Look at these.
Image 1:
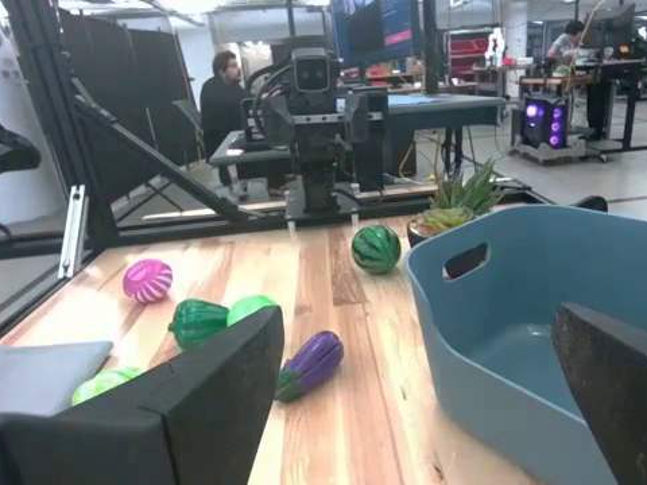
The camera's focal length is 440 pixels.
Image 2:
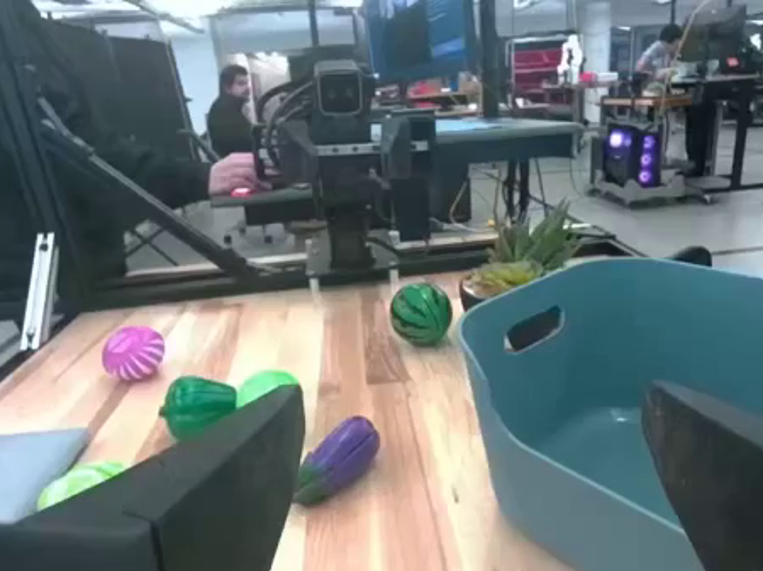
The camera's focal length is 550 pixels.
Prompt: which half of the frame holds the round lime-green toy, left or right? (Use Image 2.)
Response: left

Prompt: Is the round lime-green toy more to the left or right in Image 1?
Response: left

